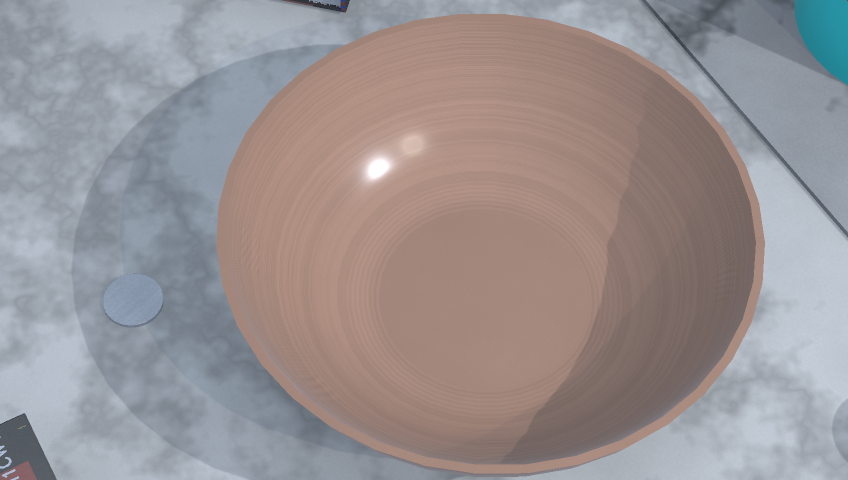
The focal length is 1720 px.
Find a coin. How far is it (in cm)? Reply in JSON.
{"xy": [133, 300], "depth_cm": 61.3}
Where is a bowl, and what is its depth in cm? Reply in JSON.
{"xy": [490, 244], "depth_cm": 62.6}
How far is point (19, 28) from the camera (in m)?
0.682
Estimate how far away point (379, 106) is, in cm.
62.9
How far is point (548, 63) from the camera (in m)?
0.629
